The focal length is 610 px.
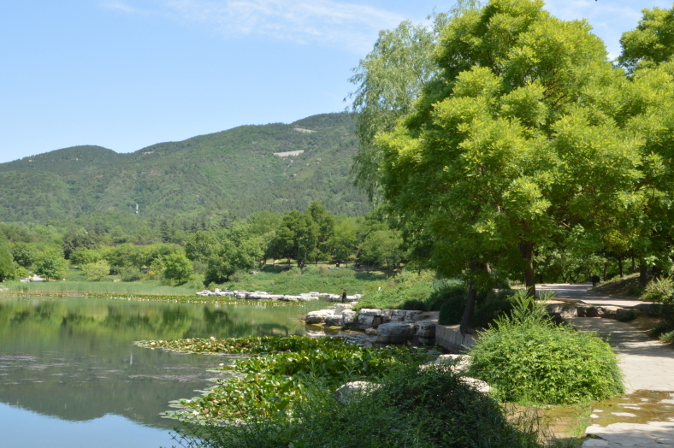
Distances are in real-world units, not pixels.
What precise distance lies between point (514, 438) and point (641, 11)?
54.2 feet

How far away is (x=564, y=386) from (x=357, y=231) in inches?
2360

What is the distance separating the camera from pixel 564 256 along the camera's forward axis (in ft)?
66.9

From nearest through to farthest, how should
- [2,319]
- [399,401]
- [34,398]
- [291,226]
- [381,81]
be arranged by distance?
[399,401], [34,398], [381,81], [2,319], [291,226]

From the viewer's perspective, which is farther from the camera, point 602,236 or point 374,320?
point 374,320

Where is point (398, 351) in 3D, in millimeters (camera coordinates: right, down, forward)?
(703, 1464, 7060)

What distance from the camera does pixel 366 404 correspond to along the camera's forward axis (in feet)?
15.5

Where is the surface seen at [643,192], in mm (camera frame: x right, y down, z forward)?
(6530, -667, 13023)

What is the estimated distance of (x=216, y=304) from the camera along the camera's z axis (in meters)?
40.8

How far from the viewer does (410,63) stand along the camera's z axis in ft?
71.7

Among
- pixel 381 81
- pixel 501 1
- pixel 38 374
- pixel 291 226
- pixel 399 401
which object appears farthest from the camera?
pixel 291 226

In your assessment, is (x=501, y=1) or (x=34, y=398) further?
(x=501, y=1)

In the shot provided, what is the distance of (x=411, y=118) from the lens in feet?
54.3

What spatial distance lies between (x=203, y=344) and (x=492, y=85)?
1015cm

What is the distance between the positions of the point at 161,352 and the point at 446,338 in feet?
25.6

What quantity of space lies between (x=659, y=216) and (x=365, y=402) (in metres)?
11.0

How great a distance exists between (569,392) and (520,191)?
4968 mm

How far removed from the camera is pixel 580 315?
17582 millimetres

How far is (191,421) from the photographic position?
335 inches

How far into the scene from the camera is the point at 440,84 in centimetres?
1618

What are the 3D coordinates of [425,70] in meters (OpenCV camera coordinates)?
(3.16, -5.48, 21.79)

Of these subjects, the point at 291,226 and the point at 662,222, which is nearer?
the point at 662,222

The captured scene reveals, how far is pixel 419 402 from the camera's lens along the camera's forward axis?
5.51 meters
